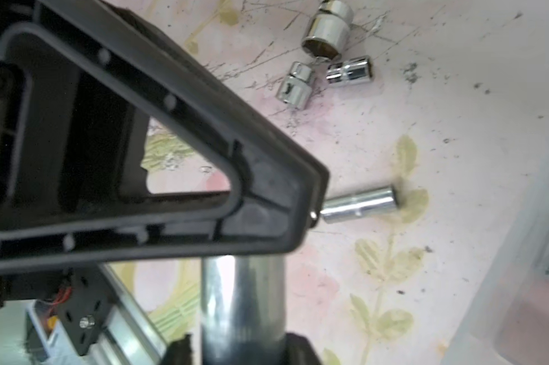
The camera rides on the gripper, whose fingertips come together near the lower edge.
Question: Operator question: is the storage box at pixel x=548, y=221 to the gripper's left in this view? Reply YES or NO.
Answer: NO.

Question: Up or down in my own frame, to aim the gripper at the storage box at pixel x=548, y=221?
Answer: Down.

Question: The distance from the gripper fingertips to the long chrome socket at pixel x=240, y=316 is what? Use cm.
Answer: About 2.2 cm.

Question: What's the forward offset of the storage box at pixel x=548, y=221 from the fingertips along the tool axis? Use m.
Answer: About 0.095 m.

